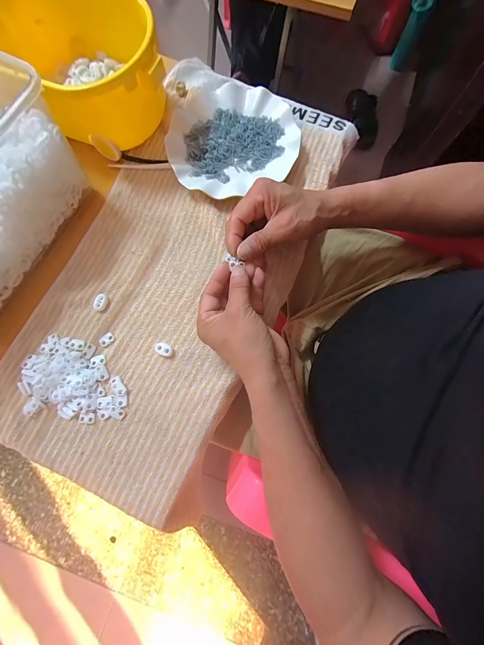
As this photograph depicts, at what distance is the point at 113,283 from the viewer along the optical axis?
0.349 m

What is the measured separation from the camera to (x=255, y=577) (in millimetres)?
706

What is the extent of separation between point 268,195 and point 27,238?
0.964 feet

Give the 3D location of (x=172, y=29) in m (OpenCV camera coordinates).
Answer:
(-0.323, -1.362, 1.211)

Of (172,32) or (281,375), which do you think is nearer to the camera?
(281,375)

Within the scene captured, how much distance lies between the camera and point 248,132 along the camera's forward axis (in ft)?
1.251

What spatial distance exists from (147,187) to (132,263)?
0.396 ft

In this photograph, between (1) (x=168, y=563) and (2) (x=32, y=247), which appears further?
(1) (x=168, y=563)

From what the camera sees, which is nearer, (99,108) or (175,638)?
(99,108)

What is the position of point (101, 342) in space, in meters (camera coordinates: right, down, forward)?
(-0.178, 0.026, 0.331)

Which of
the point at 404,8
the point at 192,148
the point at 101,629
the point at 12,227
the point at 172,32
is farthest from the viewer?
the point at 172,32

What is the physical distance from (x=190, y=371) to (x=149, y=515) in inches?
6.41

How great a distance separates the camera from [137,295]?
345 millimetres

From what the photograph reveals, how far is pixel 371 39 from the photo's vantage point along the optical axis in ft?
3.352

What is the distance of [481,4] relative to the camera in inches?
34.07

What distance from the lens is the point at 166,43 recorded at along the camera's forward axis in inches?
49.68

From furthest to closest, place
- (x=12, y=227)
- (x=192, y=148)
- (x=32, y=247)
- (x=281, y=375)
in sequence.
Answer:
(x=192, y=148)
(x=32, y=247)
(x=12, y=227)
(x=281, y=375)

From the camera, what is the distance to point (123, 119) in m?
0.335

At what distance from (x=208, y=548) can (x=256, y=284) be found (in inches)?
31.63

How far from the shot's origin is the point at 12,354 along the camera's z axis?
0.332 meters

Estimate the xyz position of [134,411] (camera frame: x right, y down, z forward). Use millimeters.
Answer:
(-129, 107, 314)

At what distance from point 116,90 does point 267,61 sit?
829mm

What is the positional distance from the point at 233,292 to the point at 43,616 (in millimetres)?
1078
